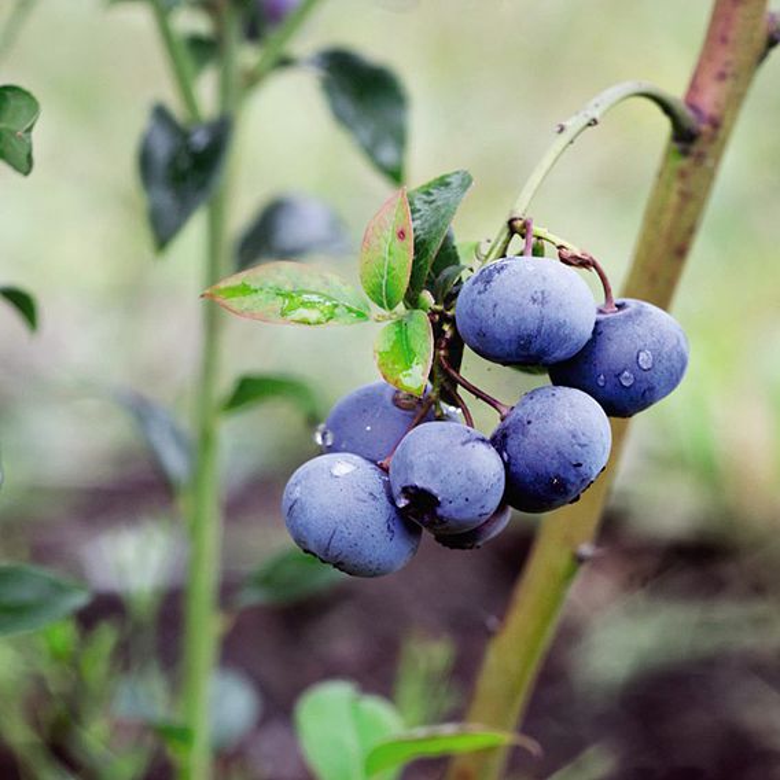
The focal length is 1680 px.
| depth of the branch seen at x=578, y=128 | 190 mm |
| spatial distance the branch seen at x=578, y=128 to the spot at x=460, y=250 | 22 mm |
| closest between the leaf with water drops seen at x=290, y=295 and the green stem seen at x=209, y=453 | the leaf with water drops |
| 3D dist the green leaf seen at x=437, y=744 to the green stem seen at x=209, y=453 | 74 mm |
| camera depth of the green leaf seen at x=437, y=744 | 256 mm |
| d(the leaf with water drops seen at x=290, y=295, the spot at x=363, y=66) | 124 mm |
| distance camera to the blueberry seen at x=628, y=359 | 187 mm |
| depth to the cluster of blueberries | 179 mm |
